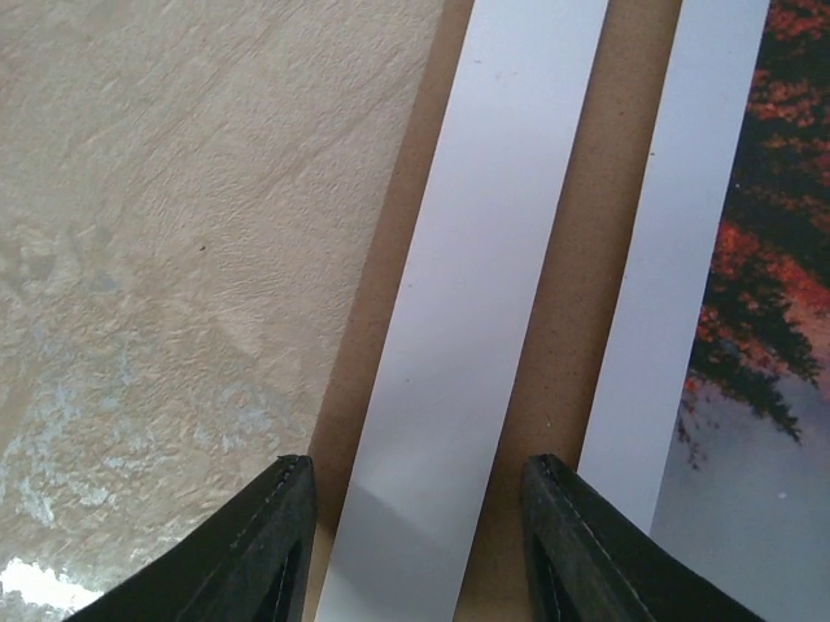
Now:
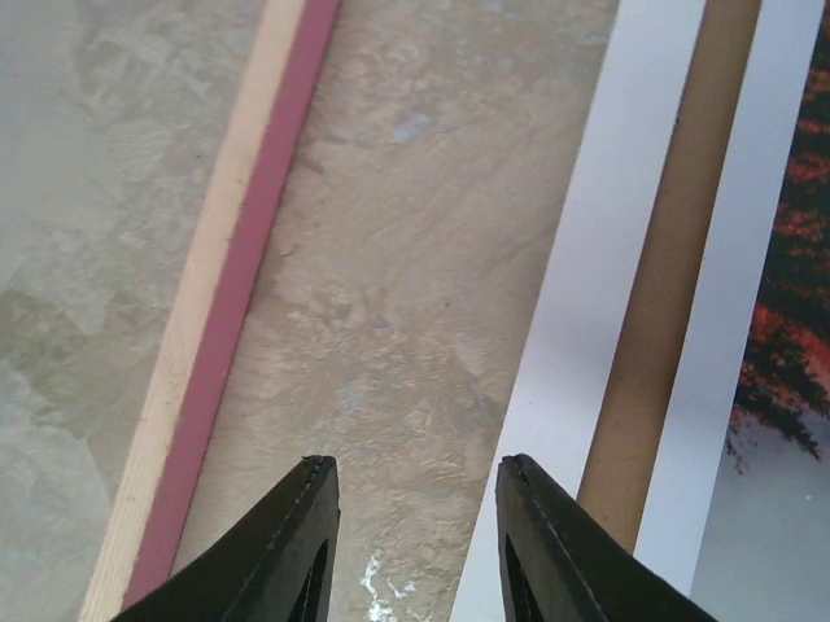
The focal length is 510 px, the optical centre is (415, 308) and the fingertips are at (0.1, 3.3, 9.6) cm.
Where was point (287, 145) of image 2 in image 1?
out of view
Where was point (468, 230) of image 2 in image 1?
[231, 130]
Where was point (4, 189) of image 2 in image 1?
out of view
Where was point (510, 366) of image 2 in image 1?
[301, 337]
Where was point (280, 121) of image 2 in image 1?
out of view
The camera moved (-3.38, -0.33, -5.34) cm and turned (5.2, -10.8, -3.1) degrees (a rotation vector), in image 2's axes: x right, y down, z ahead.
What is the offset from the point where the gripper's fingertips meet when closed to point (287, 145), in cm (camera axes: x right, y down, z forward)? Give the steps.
Same point in image 1: out of view, so can't triangulate
Estimated depth ~ 18.3 cm
Right of the camera = (x - centre x) * depth / focal length = (287 - 415) * 18.3 / 510 = -4.6 cm
Down from the camera = (y - centre y) * depth / focal length = (145 - 308) * 18.3 / 510 = -5.8 cm
Offset = (right, down, depth) - fingertips = (-4.6, -5.8, 18.3) - (0.1, 3.3, 9.6) = (-4.7, -9.1, 8.7) cm
Between the fingers? no
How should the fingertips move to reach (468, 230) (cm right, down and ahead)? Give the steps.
Same point in image 1: (231, 130)
Lens distortion: small
Corrected for the turn = (231, 130) rotated by (-5.2, 10.8, 3.1) degrees = (345, 181)
Shift in x = 345 - 468 = -123 px
Pixels from centre = 345 - 415 = -70 px
Depth = (focal length * move right - pixels from centre * move ahead) / shift = (510 * (-3.38) - (-70) * (-5.34)) / (-123) = (-1723.8 - 373.8) / (-123) = -2097.6 / (-123) = 17.1 cm
Right of the camera = (x - centre x) * depth / focal length = (468 - 415) * 17.1 / 510 = 1.8 cm
Down from the camera = (y - centre y) * depth / focal length = (230 - 308) * 17.1 / 510 = -2.6 cm
Offset = (right, down, depth) - fingertips = (1.8, -2.6, 17.1) - (0.1, 3.3, 9.6) = (1.7, -5.9, 7.5) cm
Between the fingers? no
